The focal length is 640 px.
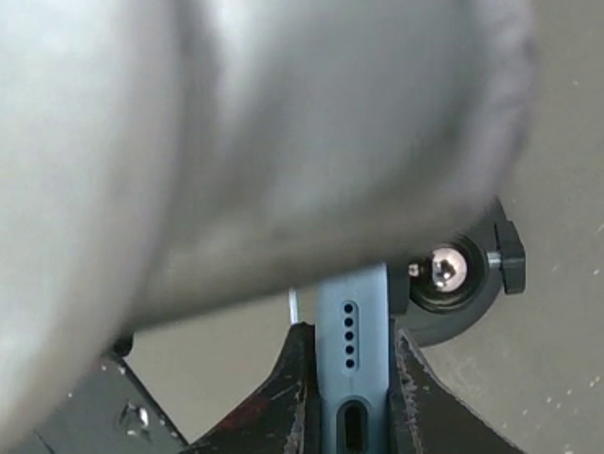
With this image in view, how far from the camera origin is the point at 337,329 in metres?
0.101

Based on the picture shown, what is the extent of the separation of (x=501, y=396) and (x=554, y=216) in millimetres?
109

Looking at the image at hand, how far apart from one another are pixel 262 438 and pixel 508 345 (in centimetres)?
30.5

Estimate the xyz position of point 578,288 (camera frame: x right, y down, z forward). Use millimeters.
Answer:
(160, 35, 354)

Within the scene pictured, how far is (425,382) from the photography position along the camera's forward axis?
10.3 centimetres

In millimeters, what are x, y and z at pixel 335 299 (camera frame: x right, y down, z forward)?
(5, 11, 100)

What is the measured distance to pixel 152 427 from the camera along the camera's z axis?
37.7 centimetres

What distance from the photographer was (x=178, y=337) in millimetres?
374

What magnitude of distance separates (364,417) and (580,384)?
30.5 cm

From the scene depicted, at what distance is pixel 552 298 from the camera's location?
1.166 ft

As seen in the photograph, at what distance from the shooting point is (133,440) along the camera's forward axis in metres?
0.377

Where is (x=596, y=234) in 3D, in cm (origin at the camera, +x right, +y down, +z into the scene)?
(17.0, 0.4, 35.1)

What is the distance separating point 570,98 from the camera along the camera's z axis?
1.140 feet

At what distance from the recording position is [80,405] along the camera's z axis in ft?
1.238

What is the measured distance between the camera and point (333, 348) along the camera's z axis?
0.101 m

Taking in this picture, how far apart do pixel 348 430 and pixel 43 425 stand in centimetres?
34.3
